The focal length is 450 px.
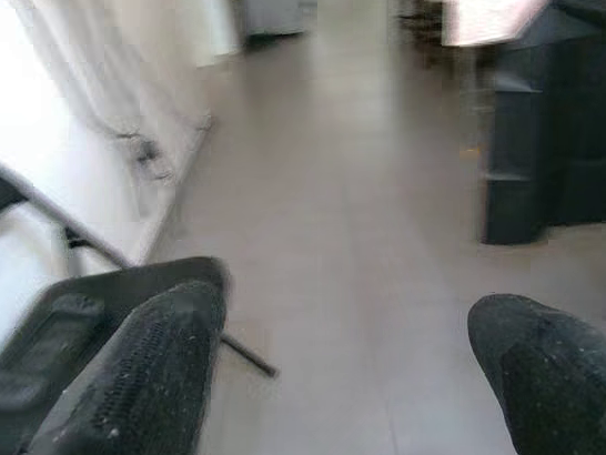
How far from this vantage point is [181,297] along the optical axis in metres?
0.087

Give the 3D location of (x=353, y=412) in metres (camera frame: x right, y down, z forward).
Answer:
(0.105, 0.386, 0.906)

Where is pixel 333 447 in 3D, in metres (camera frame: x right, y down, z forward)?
(0.060, 0.435, 0.855)

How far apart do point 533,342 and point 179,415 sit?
0.201ft

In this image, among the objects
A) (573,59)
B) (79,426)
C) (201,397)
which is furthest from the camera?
(573,59)

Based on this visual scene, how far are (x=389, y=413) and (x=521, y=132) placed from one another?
63.6cm

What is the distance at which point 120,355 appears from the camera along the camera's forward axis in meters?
0.069

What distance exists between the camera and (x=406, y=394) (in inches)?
36.18

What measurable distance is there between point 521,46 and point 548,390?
3.152 feet

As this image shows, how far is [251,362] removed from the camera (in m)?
1.009

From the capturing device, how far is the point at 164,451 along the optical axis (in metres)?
0.066

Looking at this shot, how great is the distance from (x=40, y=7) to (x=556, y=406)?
1212 mm

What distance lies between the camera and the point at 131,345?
7.1cm

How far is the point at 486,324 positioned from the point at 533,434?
0.024 m

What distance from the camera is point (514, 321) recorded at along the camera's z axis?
8.3 cm

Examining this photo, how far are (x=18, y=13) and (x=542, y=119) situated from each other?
1073 mm

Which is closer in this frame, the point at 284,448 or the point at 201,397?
the point at 201,397

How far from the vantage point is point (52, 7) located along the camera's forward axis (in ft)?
3.373

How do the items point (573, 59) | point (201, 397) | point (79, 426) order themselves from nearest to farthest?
point (79, 426)
point (201, 397)
point (573, 59)

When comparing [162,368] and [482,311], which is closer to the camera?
[162,368]

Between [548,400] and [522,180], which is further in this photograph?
[522,180]

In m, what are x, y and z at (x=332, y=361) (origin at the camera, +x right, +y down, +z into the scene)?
(0.068, 0.313, 1.019)

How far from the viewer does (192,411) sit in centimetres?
7.6
